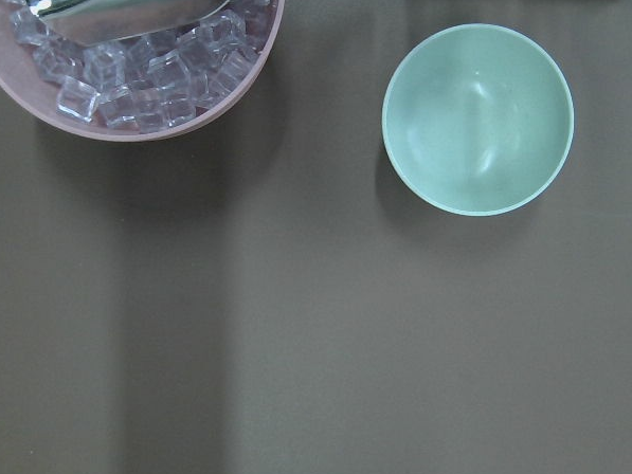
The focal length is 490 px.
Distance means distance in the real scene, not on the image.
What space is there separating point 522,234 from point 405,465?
8.35 inches

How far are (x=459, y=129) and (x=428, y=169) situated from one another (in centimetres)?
4.3

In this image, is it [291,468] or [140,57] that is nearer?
[140,57]

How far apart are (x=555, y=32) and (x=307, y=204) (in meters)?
0.249

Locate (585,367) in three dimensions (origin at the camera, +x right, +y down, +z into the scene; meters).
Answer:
(0.223, 0.108, 0.406)

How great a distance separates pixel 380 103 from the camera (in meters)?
0.400

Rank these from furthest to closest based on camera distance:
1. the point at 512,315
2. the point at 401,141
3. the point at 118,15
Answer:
the point at 512,315 → the point at 401,141 → the point at 118,15

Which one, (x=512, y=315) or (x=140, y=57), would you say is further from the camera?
(x=512, y=315)

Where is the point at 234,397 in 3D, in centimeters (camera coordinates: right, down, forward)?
(-6.6, 13.0, 39.8)

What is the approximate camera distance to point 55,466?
15.54 inches

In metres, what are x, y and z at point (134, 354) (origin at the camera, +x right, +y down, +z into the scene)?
(-0.147, 0.096, 0.396)

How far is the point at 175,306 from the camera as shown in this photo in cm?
39.6

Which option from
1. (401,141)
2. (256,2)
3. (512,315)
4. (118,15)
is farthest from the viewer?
(512,315)

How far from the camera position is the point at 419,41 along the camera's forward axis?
0.401 m

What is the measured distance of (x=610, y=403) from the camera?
1.334ft

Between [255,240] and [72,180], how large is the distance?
0.510 feet

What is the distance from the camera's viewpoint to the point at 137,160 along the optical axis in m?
0.395

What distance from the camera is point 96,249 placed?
1.293 ft

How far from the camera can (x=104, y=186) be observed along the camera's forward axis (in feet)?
1.293

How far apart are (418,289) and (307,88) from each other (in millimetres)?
188

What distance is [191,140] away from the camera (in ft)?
1.298

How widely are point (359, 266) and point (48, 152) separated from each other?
0.268 metres

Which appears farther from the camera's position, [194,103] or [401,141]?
[401,141]
